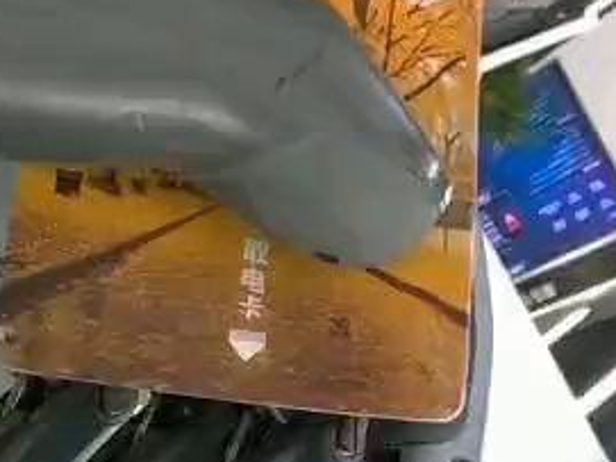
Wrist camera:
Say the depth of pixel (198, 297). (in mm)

117

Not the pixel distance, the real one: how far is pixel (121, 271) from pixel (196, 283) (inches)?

0.3

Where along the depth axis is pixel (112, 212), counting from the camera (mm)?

119

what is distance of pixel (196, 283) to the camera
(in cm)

11.7

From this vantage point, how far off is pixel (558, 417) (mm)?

3394

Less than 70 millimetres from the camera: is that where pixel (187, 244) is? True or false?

False

